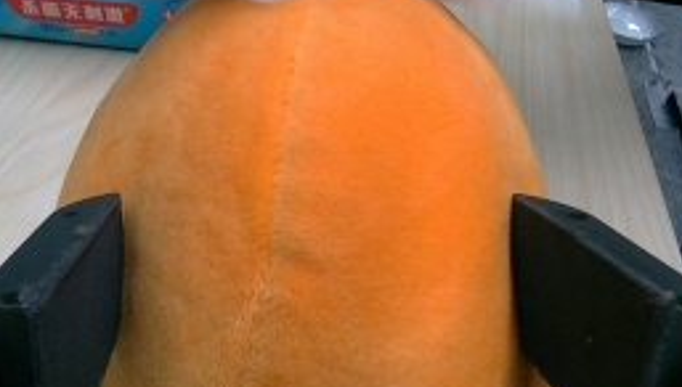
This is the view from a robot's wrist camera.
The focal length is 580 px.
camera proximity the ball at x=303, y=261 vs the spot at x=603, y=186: the ball at x=303, y=261
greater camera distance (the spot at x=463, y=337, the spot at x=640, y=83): the spot at x=640, y=83
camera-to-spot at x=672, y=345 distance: 7 centimetres
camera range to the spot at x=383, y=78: 8 centimetres
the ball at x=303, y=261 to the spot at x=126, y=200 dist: 3 centimetres
